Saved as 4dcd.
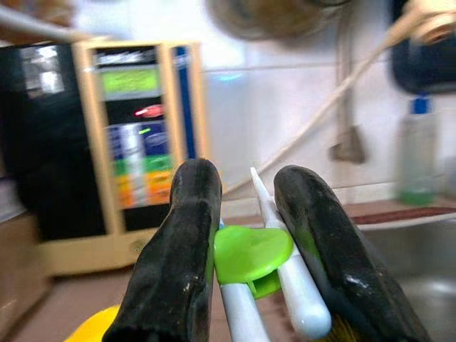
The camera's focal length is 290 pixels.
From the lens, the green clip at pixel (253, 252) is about 8 centimeters away.
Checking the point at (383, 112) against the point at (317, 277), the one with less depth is the point at (317, 277).
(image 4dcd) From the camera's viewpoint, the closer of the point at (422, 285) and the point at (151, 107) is the point at (151, 107).
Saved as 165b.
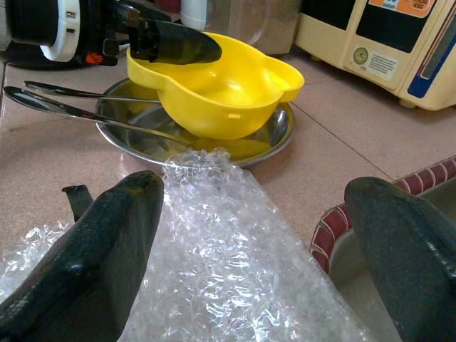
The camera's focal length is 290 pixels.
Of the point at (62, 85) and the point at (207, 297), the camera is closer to the point at (207, 297).
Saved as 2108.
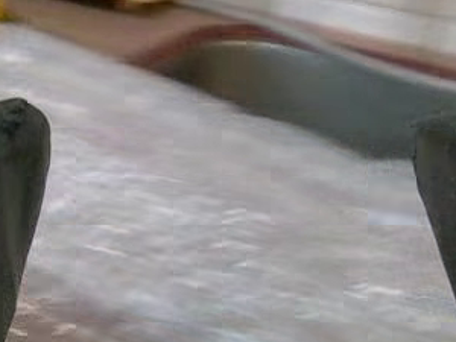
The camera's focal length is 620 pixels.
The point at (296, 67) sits 69 centimeters from the camera.
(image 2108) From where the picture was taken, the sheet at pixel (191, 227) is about 27 centimeters away.
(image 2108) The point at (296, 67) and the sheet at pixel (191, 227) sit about 45 centimeters from each other.
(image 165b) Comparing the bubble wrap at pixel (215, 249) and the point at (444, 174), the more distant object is the point at (444, 174).
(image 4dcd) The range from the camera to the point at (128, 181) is 34 centimeters.
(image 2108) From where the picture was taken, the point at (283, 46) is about 69 centimeters away.
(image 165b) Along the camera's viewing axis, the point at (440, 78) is 28 centimeters out.
